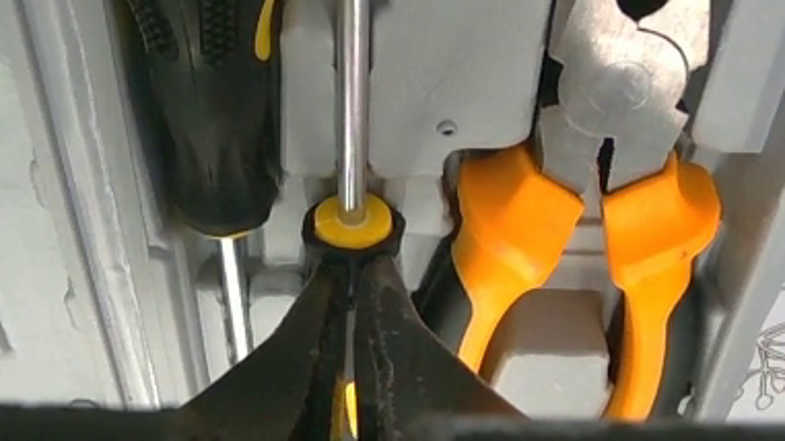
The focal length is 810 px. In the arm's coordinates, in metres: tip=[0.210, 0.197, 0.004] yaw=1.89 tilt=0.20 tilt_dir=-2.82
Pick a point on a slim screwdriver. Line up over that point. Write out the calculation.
Slim screwdriver: at (349, 219)
Going straight down, the gripper lands at: (347, 250)
Error right in the picture: about 0.001 m
Error up in the picture: about 0.021 m
Picture right, in the arm's axes = (cos(yaw), sin(yaw)) = (cos(1.89), sin(1.89)) = (-0.314, 0.949)
Picture up, in the arm's axes = (-sin(yaw), cos(yaw)) = (-0.949, -0.314)
Move = error right * picture right + error up * picture up = 0.001 * (-0.314, 0.949) + 0.021 * (-0.949, -0.314) = (-0.020, -0.006) m
Goal = tip + move = (0.210, 0.197) + (-0.020, -0.006) = (0.190, 0.191) m
Distance to move = sqrt((-0.020)^2 + (-0.006)^2) = 0.021 m
Already lined up (within 0.02 m)? 0.021 >= 0.02, so no
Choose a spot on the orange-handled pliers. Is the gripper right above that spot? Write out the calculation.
Orange-handled pliers: at (612, 145)
Going straight down, the gripper lands at: (347, 250)
Error right in the picture: about 0.039 m
Error up in the picture: about 0.036 m
Picture right, in the arm's axes = (cos(yaw), sin(yaw)) = (cos(1.89), sin(1.89)) = (-0.314, 0.949)
Picture up, in the arm's axes = (-sin(yaw), cos(yaw)) = (-0.949, -0.314)
Move = error right * picture right + error up * picture up = 0.039 * (-0.314, 0.949) + 0.036 * (-0.949, -0.314) = (-0.046, 0.026) m
Goal = tip + move = (0.210, 0.197) + (-0.046, 0.026) = (0.164, 0.223) m
Distance to move = sqrt((-0.046)^2 + 0.026^2) = 0.053 m
Lined up (within 0.02 m)? 0.053 >= 0.02, so no
